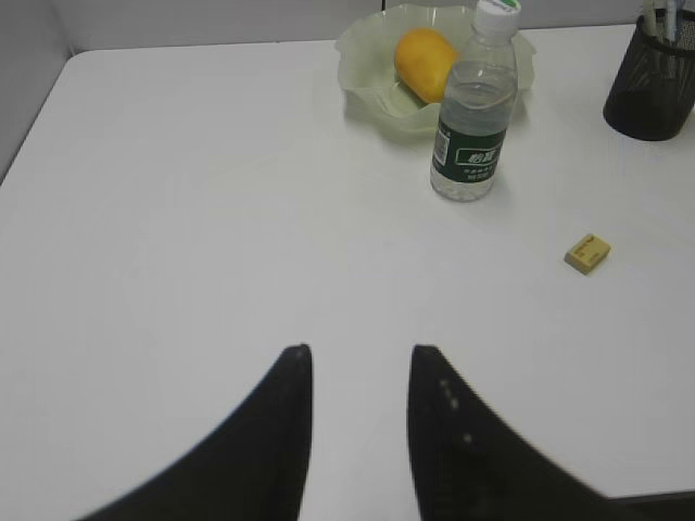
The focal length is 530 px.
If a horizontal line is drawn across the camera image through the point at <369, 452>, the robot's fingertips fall above it.
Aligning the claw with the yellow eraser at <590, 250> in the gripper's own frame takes 0.193 m to the right and 0.087 m down.
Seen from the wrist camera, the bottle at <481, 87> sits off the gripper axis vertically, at 0.039 m up.
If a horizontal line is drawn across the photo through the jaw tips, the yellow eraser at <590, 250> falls above it.
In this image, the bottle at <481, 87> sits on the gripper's right.
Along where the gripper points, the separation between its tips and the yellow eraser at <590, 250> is 0.308 m.
